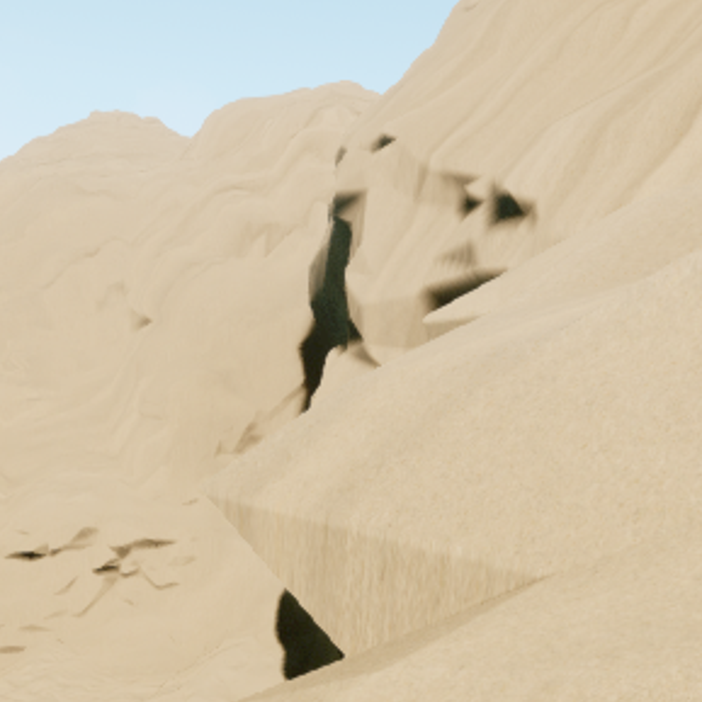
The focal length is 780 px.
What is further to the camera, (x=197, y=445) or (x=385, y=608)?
(x=197, y=445)

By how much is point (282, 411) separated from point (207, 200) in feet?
23.0

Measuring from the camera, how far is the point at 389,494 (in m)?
2.21

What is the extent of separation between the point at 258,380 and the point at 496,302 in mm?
17455

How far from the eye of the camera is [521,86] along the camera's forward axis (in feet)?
32.6

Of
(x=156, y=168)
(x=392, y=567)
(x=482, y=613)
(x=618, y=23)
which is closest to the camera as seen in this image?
(x=482, y=613)

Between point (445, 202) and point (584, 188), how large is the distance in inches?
120

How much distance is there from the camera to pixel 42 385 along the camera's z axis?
72.7 feet

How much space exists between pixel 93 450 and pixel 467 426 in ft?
66.9

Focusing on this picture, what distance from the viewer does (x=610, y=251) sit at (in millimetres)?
3327

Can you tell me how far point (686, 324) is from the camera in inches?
84.0

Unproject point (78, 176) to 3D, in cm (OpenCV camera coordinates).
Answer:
(-911, -574, 2554)

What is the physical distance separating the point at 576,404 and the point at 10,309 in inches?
911

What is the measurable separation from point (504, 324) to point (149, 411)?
1860 centimetres

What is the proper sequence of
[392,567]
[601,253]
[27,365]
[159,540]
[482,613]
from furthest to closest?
1. [27,365]
2. [159,540]
3. [601,253]
4. [392,567]
5. [482,613]

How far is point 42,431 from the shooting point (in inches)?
836

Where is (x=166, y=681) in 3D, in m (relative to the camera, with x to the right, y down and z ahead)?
(-4.49, 8.04, 17.66)

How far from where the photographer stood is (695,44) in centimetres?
748

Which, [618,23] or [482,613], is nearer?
[482,613]

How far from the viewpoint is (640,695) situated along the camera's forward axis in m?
1.18

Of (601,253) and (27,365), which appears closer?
(601,253)

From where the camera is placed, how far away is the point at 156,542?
19.1 metres

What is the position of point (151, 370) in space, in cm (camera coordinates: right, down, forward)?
(-555, 56, 2092)
